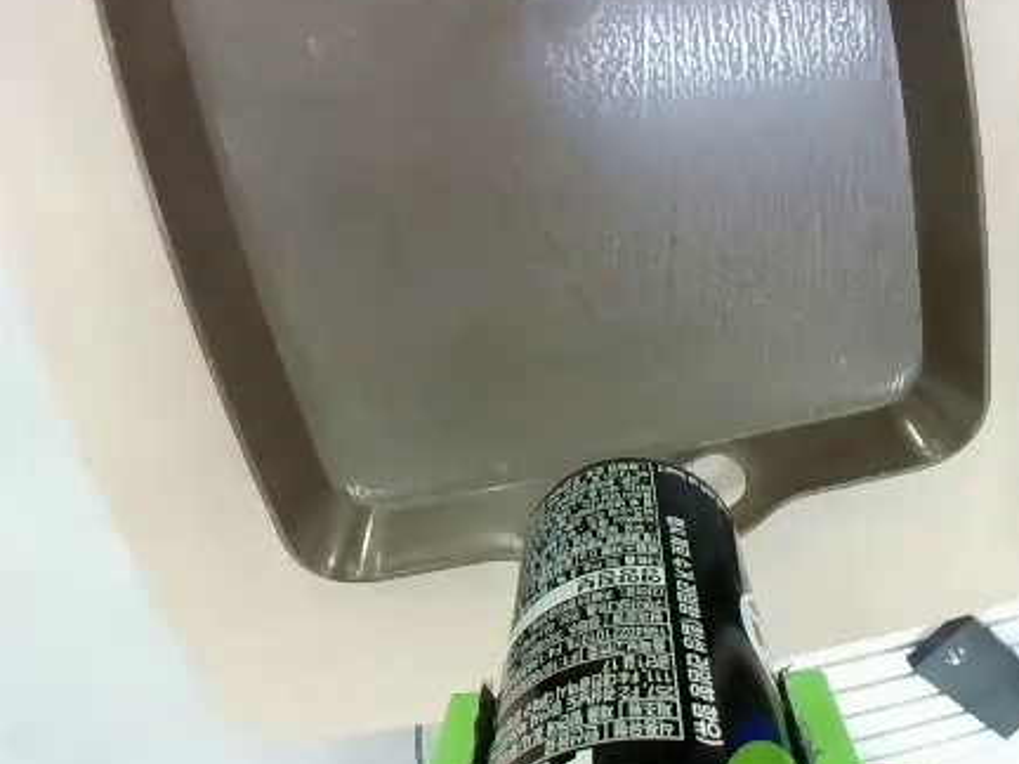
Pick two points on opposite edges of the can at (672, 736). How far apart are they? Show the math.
Real size ≈ 4.2 cm
Edge pixels: (494, 729), (789, 742)
Apparent size = √((789 - 494)² + (742 - 729)²) = 295 px
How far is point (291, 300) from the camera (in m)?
0.298
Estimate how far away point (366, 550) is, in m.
0.342
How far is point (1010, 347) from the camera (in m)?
0.337
